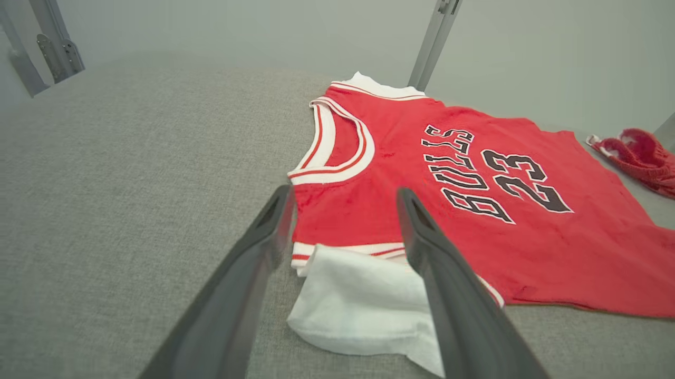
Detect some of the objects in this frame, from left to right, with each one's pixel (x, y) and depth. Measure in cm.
- white cloth: [348, 302]; 14.8 cm
- red basketball jersey: [533, 215]; 24.2 cm

